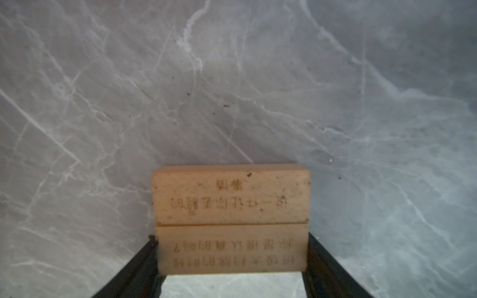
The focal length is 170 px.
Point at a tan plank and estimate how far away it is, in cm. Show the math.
Position in the image: (244, 247)
Edges: (158, 250), (307, 247)
Size in the image = √((307 - 158)² + (250 - 247)²) = 149 px
Actual size ≈ 7.2 cm
Depth = focal length · actual size / size in the image = 170 · 7.2 / 149 = 8.2 cm
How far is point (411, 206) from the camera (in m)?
0.10
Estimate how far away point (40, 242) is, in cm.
9.9
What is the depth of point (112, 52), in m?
0.09
